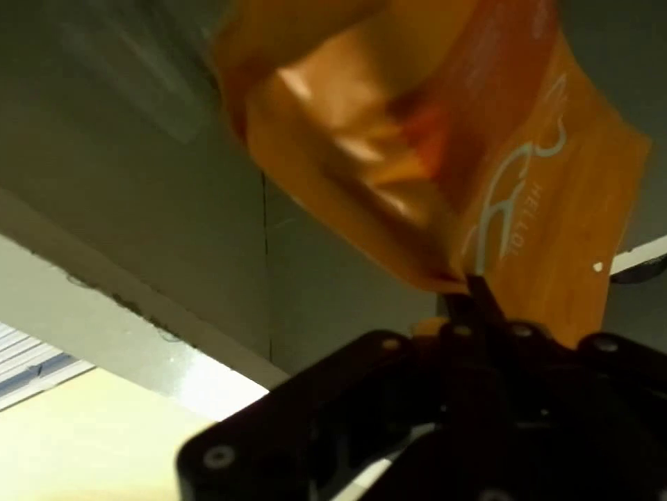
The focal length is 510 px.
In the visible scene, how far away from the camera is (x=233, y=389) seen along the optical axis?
0.292 m

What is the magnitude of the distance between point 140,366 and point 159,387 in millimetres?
24

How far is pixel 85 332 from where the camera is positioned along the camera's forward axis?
236 mm

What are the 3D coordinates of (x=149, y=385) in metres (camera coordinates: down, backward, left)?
(0.071, -0.275, 0.096)

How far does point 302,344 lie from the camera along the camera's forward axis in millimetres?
358

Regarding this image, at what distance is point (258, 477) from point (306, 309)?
0.287 meters

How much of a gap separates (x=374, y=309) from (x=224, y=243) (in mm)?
113

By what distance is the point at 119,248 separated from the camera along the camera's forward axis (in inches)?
9.72

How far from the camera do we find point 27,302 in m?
0.216

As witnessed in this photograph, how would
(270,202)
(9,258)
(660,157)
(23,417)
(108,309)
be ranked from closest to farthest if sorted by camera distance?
(9,258), (108,309), (660,157), (270,202), (23,417)

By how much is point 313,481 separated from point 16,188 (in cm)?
18.0

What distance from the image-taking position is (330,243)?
1.309ft

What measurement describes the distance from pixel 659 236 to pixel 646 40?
16.1 cm

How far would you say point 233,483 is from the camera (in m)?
0.083

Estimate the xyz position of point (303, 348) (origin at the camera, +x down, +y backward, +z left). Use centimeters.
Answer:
(6.8, -35.7, 2.0)

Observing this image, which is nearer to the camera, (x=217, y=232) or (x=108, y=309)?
(x=108, y=309)

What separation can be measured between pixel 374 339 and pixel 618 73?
338mm

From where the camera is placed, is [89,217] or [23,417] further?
[23,417]

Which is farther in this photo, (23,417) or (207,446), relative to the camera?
(23,417)

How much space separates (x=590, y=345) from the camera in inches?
4.53

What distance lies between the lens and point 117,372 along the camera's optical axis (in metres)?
0.261

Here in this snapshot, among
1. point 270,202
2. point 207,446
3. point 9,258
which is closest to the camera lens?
point 207,446

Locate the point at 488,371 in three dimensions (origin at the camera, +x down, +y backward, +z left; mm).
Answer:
(24, -100, -31)
